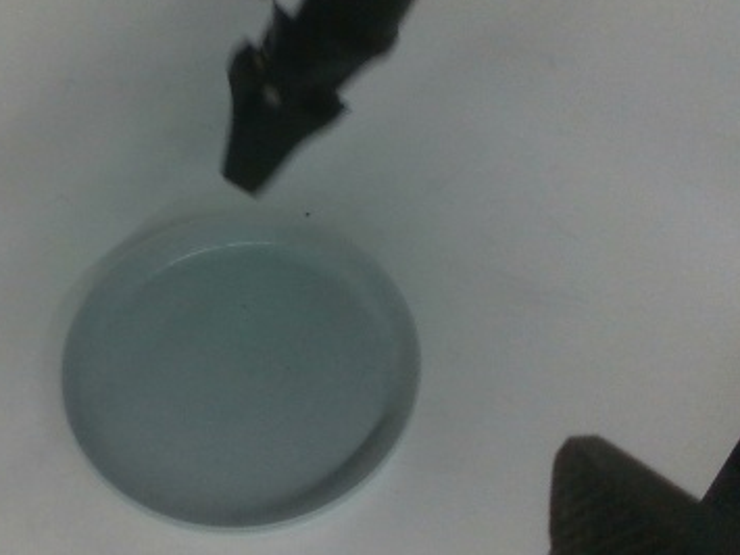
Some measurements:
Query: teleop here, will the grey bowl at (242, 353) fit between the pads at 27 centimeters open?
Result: Yes.
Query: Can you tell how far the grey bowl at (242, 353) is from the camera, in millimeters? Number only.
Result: 526
